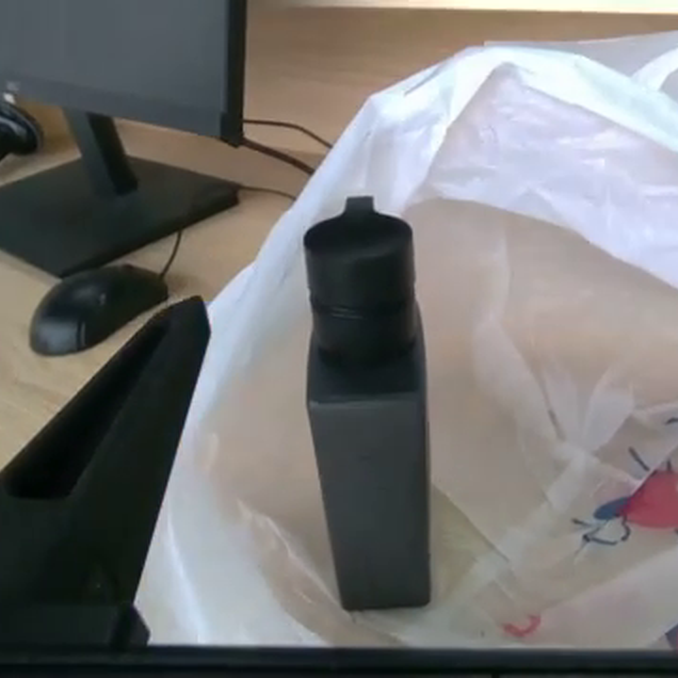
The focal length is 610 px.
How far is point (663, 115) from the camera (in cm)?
22.1
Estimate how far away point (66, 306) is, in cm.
37.5
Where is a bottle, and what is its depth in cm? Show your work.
Position in the image: (368, 452)
Endpoints: (307, 406), (426, 400)
Size in the image = √((426 − 307)² + (406 − 400)²) = 119 px
Physical size ≈ 3.2 cm
Distance = focal length × physical size ÷ size in the image = 610 × 3.2 ÷ 119 = 16.4 cm
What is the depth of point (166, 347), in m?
0.099
